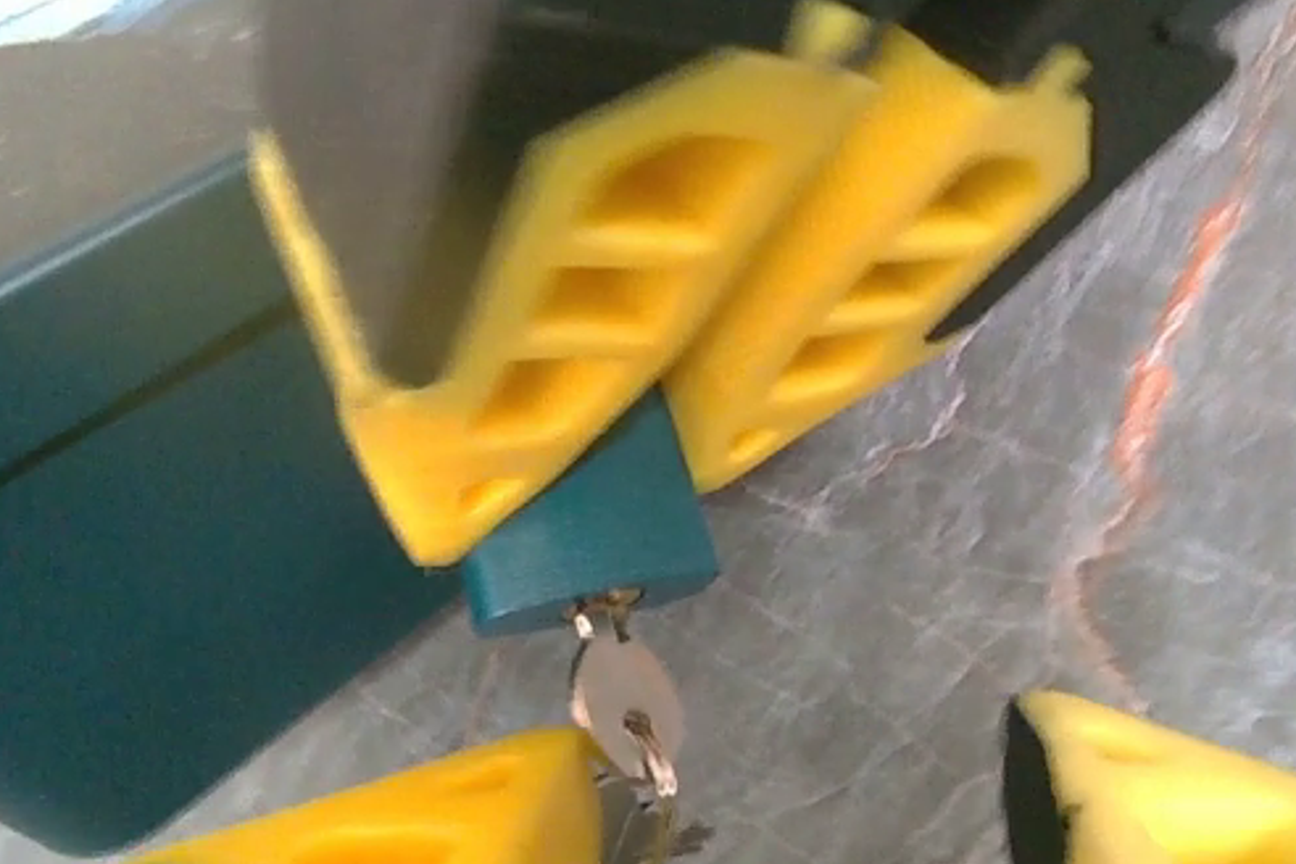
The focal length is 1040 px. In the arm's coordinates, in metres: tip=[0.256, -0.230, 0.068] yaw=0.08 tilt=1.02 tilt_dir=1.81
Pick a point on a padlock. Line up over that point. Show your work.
Padlock: at (586, 543)
Spot straight below the gripper: (915, 835)
Error right in the picture ≈ -0.018 m
Error up in the picture ≈ 0.018 m
Picture right, in the arm's axes = (cos(yaw), sin(yaw)) = (cos(0.08), sin(0.08)) = (0.997, 0.080)
Picture up, in the arm's axes = (-sin(yaw), cos(yaw)) = (-0.080, 0.997)
Move = error right * picture right + error up * picture up = -0.018 * (0.997, 0.080) + 0.018 * (-0.080, 0.997) = (-0.019, 0.017) m
New position = tip + move = (0.256, -0.230) + (-0.019, 0.017) = (0.237, -0.213) m
Distance to move = sqrt((-0.019)^2 + 0.017^2) = 0.025 m
Lined up before moving (within 0.02 m)? 0.025 >= 0.02, so no
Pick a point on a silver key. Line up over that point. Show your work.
Silver key: at (612, 691)
Spot straight below the gripper: (915, 835)
Error right in the picture ≈ -0.018 m
Error up in the picture ≈ 0.006 m
Picture right, in the arm's axes = (cos(yaw), sin(yaw)) = (cos(0.08), sin(0.08)) = (0.997, 0.080)
Picture up, in the arm's axes = (-sin(yaw), cos(yaw)) = (-0.080, 0.997)
Move = error right * picture right + error up * picture up = -0.018 * (0.997, 0.080) + 0.006 * (-0.080, 0.997) = (-0.018, 0.005) m
New position = tip + move = (0.256, -0.230) + (-0.018, 0.005) = (0.238, -0.225) m
Distance to move = sqrt((-0.018)^2 + 0.005^2) = 0.019 m
Lined up before moving (within 0.02 m)? 0.019 < 0.02, so yes
